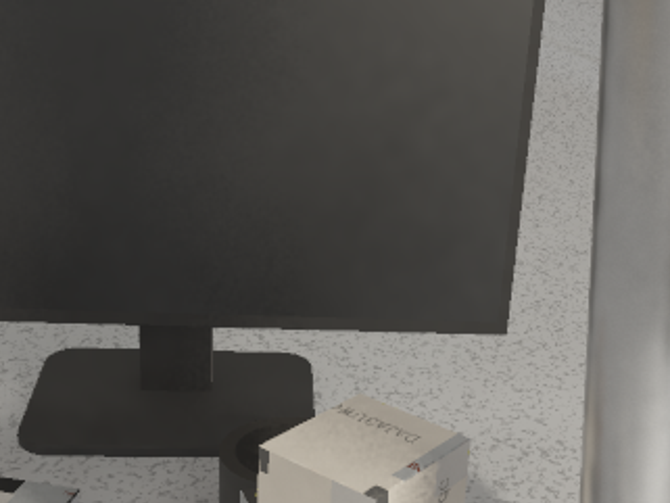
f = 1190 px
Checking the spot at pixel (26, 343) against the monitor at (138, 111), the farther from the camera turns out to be the spot at pixel (26, 343).
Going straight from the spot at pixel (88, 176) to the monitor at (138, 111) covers 2.4 inches.
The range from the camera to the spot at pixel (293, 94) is 35.3 inches.
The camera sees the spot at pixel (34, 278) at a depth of 37.0 inches.
